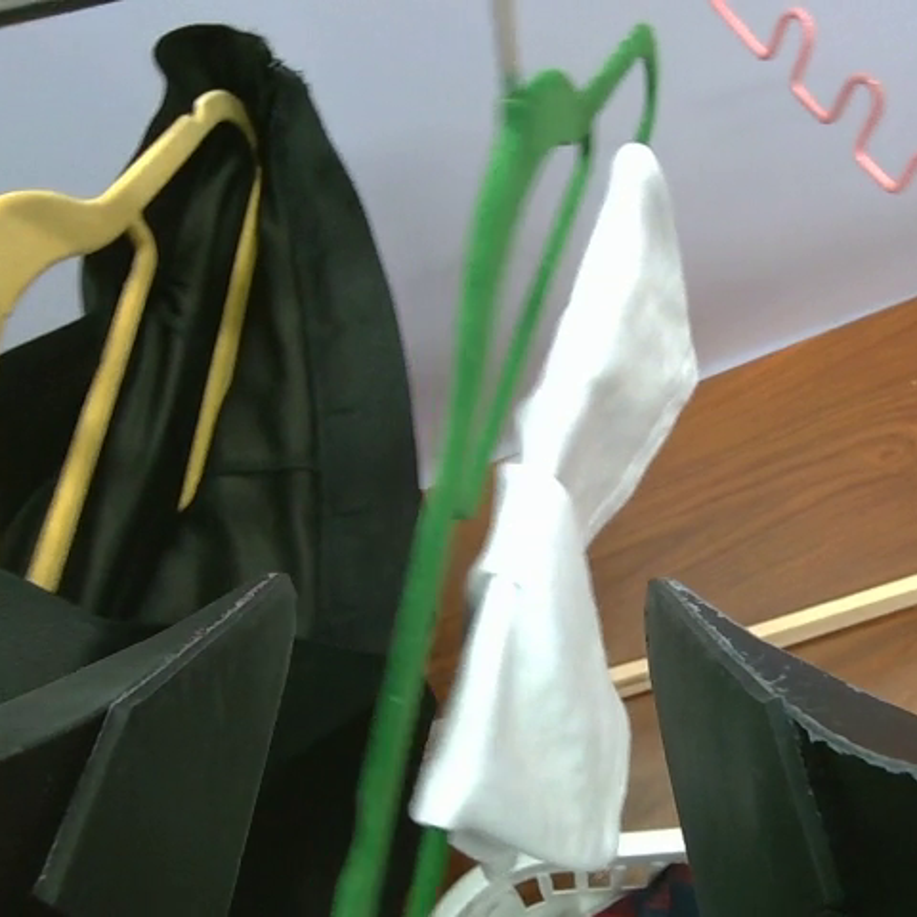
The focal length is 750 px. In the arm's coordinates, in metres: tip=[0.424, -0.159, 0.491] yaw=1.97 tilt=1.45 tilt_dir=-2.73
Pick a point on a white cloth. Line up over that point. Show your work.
White cloth: at (524, 774)
Spot straight below the gripper: (520, 734)
Offset right in the picture ~ 0.000 m
Offset up in the picture ~ -0.011 m
Picture right, in the arm's axes = (cos(yaw), sin(yaw)) = (cos(1.97), sin(1.97)) = (-0.389, 0.921)
Picture up, in the arm's axes = (-sin(yaw), cos(yaw)) = (-0.921, -0.389)
Move = offset right * picture right + offset up * picture up = 0.000 * (-0.389, 0.921) + (-0.011) * (-0.921, -0.389) = (0.010, 0.004) m
Goal = tip + move = (0.424, -0.159) + (0.010, 0.004) = (0.434, -0.155) m
Length of the move = sqrt(0.010**2 + 0.004**2) = 0.011 m
Lined up to begin with (within 0.02 m)? 0.011 < 0.02, so yes
